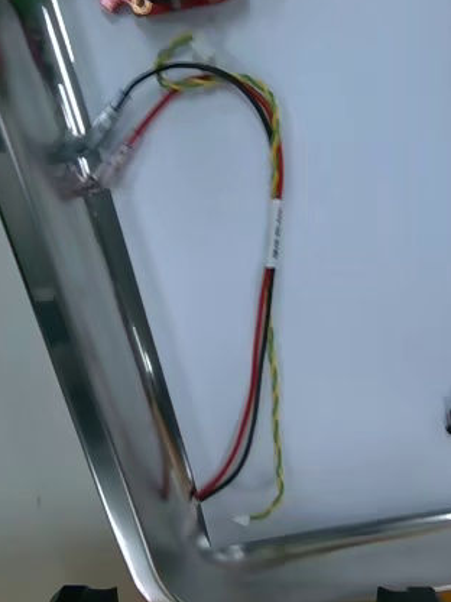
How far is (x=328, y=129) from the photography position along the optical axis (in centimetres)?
19.1

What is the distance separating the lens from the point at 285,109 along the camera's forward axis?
0.19 meters

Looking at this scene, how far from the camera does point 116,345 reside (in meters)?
0.20

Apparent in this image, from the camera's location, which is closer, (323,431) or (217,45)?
(217,45)

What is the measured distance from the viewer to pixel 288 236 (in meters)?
0.20

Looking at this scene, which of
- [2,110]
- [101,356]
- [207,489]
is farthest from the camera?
[207,489]

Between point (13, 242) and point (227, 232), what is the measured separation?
71mm

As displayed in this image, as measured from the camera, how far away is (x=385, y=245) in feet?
0.64

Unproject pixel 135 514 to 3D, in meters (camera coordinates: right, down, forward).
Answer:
(-0.032, 0.076, 0.200)

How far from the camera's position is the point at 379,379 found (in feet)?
0.68

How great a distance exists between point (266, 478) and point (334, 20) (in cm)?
16.4

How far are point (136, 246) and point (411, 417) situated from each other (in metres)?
0.12

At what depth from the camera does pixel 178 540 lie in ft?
0.71

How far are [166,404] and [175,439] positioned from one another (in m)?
0.01

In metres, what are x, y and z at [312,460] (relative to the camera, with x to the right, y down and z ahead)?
(0.034, 0.062, 0.217)

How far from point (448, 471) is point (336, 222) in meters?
0.10

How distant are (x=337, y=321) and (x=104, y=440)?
0.09 m

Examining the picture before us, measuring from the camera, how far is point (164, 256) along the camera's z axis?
209 mm

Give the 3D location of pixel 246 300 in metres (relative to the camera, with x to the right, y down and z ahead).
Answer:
(0.008, 0.000, 0.208)

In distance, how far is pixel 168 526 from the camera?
0.21 m

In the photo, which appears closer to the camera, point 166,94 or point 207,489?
point 166,94

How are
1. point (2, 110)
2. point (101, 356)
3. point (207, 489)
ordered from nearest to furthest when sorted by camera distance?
1. point (2, 110)
2. point (101, 356)
3. point (207, 489)
